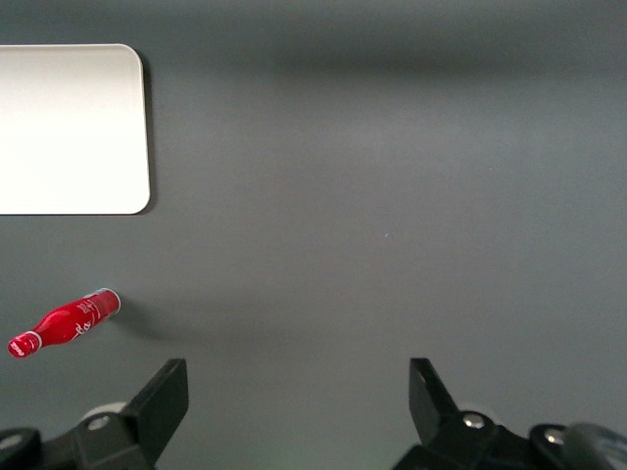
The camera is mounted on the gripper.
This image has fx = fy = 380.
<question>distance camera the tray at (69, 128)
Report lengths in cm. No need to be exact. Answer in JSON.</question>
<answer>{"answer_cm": 61}</answer>
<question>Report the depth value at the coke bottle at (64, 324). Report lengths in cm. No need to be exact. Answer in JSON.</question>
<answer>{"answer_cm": 53}</answer>
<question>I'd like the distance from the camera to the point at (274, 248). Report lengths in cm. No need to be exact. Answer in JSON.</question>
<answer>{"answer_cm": 63}</answer>
